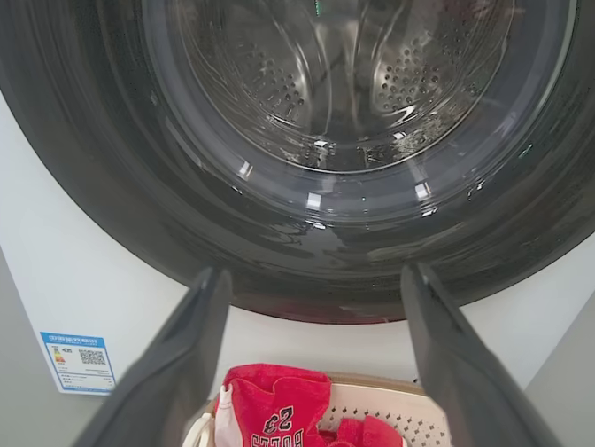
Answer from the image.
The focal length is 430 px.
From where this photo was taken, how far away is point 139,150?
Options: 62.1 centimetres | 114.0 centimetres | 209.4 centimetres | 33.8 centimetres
33.8 centimetres
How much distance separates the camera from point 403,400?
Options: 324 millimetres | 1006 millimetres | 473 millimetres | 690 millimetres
473 millimetres
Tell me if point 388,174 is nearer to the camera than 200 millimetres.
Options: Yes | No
No
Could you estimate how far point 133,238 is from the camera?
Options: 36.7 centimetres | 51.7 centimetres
36.7 centimetres
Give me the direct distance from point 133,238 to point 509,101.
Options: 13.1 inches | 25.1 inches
13.1 inches
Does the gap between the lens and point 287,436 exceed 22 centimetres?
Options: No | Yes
Yes
